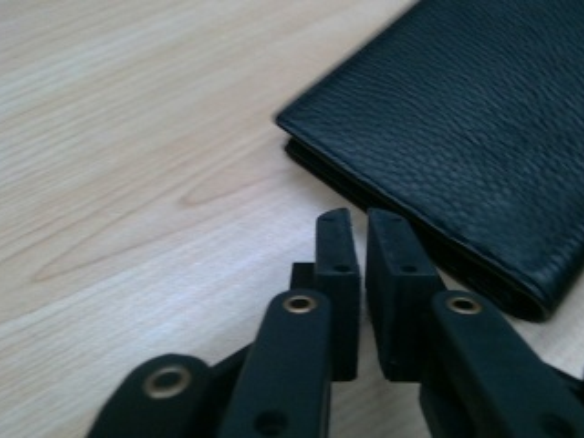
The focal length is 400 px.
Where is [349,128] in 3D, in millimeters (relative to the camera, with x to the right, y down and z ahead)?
(19, -29, 125)

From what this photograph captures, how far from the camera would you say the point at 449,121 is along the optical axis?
12.3 centimetres

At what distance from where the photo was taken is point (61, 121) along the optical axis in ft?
0.522

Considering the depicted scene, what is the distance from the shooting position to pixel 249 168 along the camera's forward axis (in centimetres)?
13.6

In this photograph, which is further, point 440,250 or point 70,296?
point 70,296

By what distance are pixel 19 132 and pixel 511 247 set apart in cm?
17.8

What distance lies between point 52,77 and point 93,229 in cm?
8.4

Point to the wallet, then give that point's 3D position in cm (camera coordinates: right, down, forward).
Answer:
(517, 128), at (7.0, -2.8, 11.8)

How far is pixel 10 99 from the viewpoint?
0.555 ft

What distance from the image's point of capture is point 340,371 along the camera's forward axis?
0.076 m

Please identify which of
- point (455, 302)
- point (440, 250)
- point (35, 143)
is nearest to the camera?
point (455, 302)

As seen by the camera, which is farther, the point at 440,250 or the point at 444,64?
the point at 444,64

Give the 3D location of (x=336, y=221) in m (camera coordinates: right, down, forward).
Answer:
(0.011, 0.001, 0.092)

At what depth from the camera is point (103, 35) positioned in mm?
184

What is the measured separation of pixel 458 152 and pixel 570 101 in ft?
0.140

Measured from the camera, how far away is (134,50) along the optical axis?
176 mm

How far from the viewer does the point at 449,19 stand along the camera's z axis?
0.145 m

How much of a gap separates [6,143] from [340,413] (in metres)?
0.155
